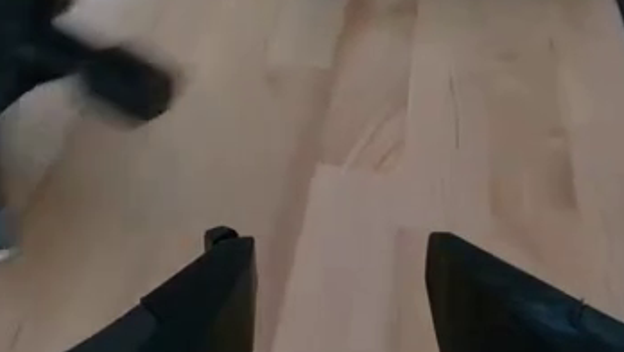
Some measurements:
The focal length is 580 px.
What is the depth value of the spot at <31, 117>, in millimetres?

That's 340 millimetres.

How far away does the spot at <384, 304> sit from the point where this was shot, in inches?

I'd say 10.7 inches.

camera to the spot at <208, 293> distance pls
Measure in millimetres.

About 78 millimetres.

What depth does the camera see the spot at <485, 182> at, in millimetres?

Roughly 326 millimetres from the viewpoint.

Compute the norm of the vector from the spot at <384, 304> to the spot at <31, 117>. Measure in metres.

About 0.233 metres, straight-line.

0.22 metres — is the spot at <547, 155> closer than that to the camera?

nope

